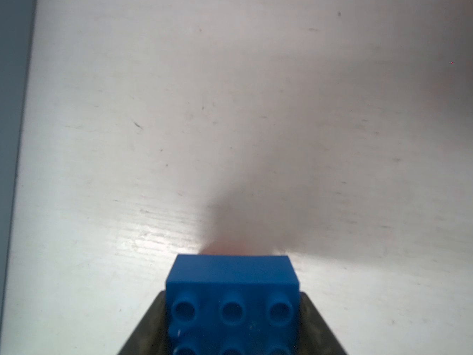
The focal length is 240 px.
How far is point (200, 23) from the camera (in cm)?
9.9
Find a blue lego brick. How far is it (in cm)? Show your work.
Position in the image: (232, 298)
Edges: (166, 311), (297, 313)
Size in pixels = √((297 − 166)² + (313 − 311)²) = 131 px
Actual size ≈ 4.3 cm
Distance = focal length × actual size / size in pixels = 240 × 4.3 / 131 = 7.9 cm
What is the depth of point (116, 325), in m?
0.134
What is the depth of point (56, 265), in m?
0.127
